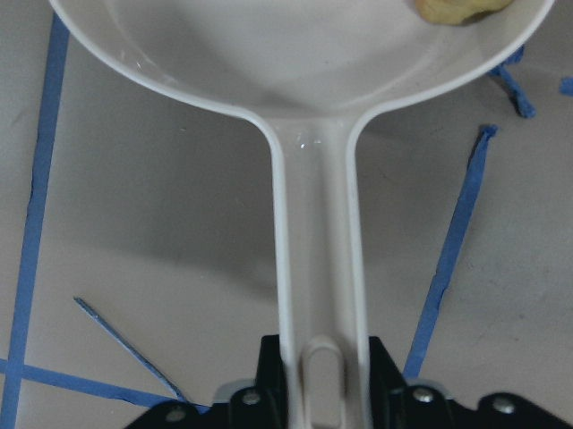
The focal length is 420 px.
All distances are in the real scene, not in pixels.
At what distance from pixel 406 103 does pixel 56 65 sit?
0.185 metres

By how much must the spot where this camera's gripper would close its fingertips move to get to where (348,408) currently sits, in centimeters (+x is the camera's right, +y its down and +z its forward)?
(0.9, 1.1, -1.3)

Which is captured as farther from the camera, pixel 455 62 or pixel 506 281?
pixel 506 281

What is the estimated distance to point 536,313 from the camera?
24.5 centimetres

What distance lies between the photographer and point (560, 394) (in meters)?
0.253

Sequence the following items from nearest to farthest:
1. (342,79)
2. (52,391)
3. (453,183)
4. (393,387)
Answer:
1. (393,387)
2. (342,79)
3. (453,183)
4. (52,391)

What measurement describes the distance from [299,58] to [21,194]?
173mm

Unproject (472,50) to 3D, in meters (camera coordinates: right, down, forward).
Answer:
(0.080, -0.073, 0.181)

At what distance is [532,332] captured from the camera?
247 millimetres

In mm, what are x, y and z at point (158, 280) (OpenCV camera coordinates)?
(-76, 38, 243)

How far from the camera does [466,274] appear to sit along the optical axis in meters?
0.241

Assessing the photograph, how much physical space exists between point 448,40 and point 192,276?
0.184 m

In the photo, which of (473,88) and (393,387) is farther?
(473,88)

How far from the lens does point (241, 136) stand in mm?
229

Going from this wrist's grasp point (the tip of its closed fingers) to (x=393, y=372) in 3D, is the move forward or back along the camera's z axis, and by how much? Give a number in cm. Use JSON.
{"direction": "back", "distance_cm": 3.1}

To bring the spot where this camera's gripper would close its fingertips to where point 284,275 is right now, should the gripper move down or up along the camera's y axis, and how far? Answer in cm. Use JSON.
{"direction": "up", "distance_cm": 3.6}

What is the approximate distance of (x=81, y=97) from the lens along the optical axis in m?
0.226

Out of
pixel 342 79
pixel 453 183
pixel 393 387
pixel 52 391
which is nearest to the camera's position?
pixel 393 387

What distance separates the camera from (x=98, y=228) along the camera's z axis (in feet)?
0.780

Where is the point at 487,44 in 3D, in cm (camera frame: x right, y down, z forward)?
(8.5, -7.3, 17.6)

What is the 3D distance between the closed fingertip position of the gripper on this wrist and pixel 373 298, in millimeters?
92

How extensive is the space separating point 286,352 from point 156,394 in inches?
6.01

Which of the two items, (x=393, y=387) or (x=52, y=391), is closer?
(x=393, y=387)

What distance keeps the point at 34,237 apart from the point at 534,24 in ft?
0.886

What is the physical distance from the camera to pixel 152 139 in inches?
9.05

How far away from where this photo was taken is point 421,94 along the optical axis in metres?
0.175
